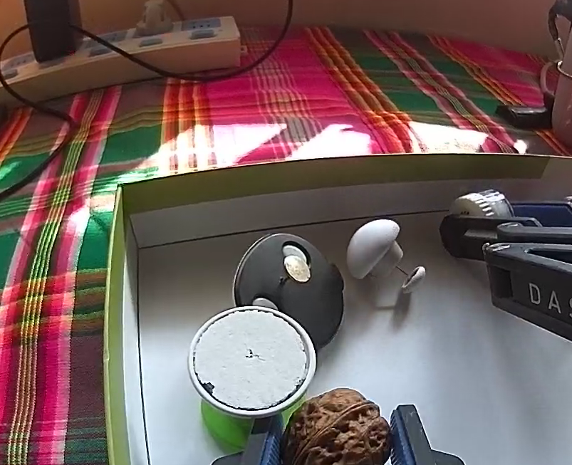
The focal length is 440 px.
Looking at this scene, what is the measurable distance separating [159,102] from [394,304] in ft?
0.699

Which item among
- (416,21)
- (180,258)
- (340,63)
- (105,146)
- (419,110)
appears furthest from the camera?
(416,21)

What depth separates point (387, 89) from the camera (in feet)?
1.055

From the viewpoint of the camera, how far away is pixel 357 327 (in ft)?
0.515

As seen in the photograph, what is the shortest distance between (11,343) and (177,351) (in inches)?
2.91

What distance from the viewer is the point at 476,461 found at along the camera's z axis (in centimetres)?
11.9

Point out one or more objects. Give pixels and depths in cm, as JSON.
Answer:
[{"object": "brown walnut", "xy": [335, 439], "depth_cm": 10.0}, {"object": "shallow green-rimmed box", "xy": [335, 166], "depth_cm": 17.7}, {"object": "white-topped green spool", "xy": [251, 362], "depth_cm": 11.0}]

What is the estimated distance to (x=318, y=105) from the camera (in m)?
0.288

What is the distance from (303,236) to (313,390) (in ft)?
0.235

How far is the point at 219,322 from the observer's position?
0.119 metres

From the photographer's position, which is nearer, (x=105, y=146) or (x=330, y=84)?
(x=105, y=146)

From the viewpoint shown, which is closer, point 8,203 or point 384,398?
point 384,398

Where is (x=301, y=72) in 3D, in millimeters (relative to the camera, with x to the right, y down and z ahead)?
(10, -128, 334)

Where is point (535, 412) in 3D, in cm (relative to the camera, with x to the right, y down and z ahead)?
(9.1, 6.3, 13.1)

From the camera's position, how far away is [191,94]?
295 millimetres

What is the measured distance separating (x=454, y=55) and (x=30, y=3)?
39.8 cm

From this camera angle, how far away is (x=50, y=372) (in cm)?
14.1

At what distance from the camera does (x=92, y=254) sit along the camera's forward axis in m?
0.181
